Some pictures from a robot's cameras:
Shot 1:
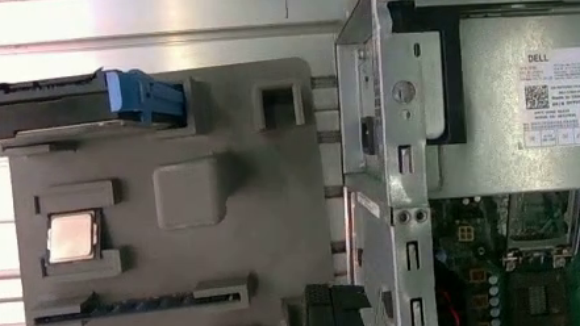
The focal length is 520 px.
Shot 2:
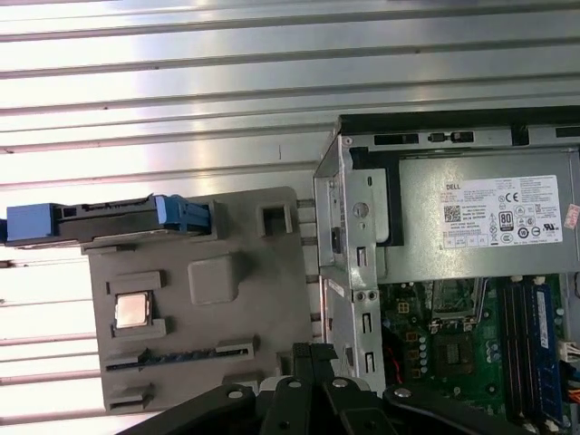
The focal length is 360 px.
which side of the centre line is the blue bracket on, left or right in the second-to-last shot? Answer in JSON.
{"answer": "left"}
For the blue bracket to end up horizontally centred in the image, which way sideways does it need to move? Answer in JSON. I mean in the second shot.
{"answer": "right"}
